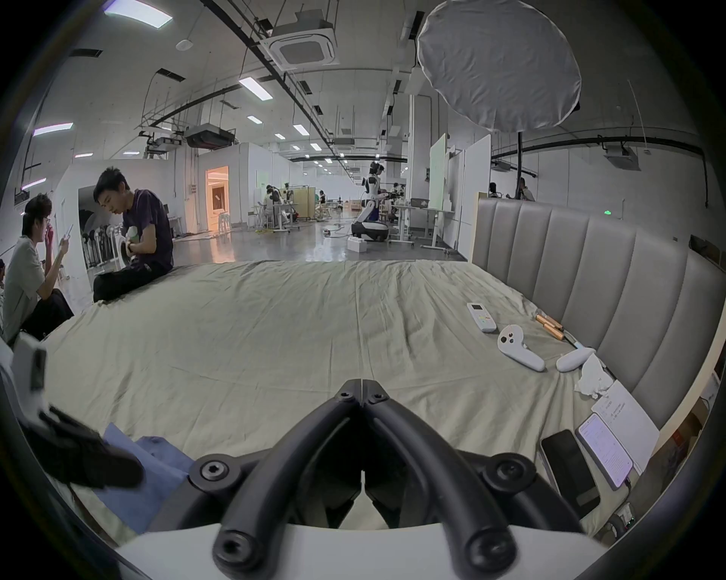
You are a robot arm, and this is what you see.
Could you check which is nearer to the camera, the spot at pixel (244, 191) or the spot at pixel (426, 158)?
The spot at pixel (426, 158).

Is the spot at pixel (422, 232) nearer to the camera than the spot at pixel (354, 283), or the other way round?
The spot at pixel (354, 283).

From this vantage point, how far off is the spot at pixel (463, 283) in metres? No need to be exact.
Approx. 0.8 m.

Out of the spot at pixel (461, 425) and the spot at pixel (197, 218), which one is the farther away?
The spot at pixel (197, 218).

